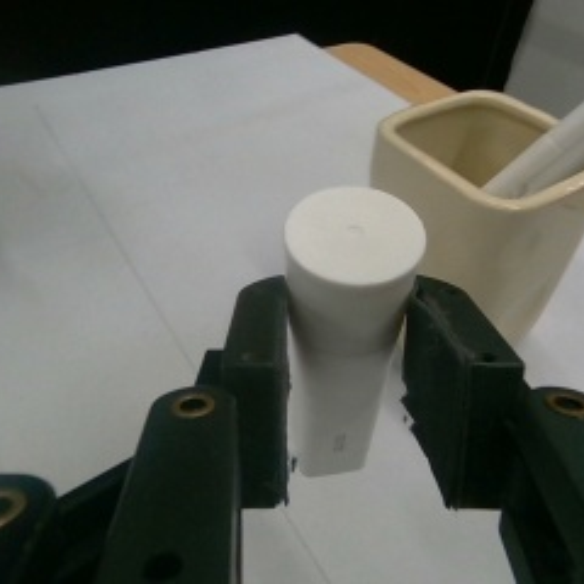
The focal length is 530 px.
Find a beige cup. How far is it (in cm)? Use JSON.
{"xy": [504, 242], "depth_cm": 19.6}
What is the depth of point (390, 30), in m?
1.15
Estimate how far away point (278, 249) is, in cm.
33.1
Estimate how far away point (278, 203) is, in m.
0.37
